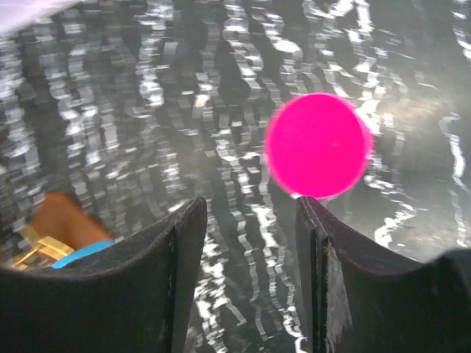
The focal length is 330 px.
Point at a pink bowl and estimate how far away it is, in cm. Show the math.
Pixel: (317, 141)
Edges: (272, 175), (360, 118)
Size in pixels = √((360 - 272)² + (175 - 118)²) = 105 px
Real size ≈ 8.3 cm
Distance = focal length · real size / size in pixels = 330 · 8.3 / 105 = 26.1 cm
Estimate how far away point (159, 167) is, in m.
0.506
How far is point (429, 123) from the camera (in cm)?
38.3
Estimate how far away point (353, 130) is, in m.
0.249
